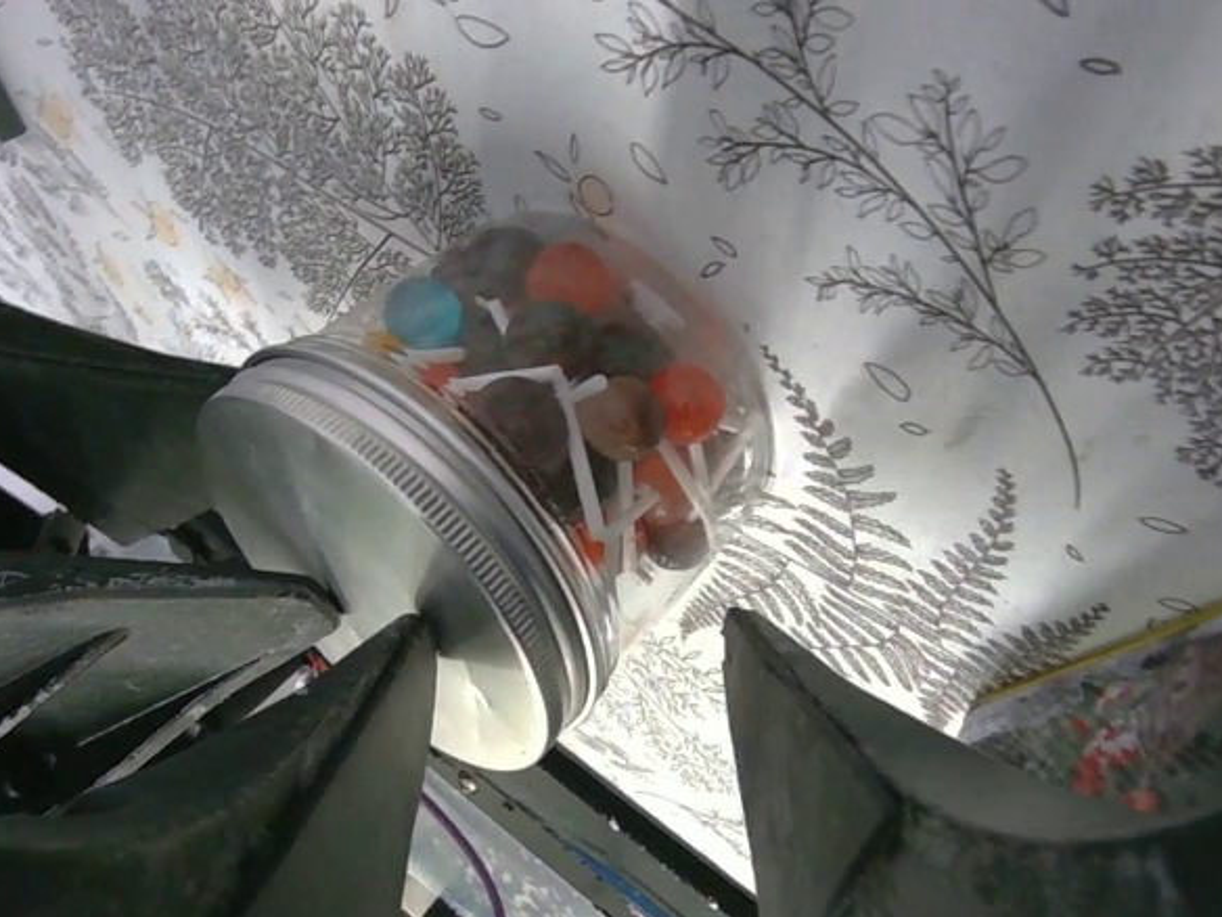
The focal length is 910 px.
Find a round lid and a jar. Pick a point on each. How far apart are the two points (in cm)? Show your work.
Round lid: at (369, 501), depth ≈ 13.2 cm
Jar: at (486, 455), depth ≈ 12.9 cm
Difference in the image plane ≈ 1.9 cm
Depth difference = 13.2 - 12.9 = 0.3 cm
Straight-line distance = sqrt(difference in the image plane^2 + depth difference^2) = sqrt(1.9^2 + 0.3^2) = 1.9 cm
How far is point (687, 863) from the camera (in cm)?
36.8
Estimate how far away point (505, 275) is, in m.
0.151
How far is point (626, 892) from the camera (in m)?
0.418
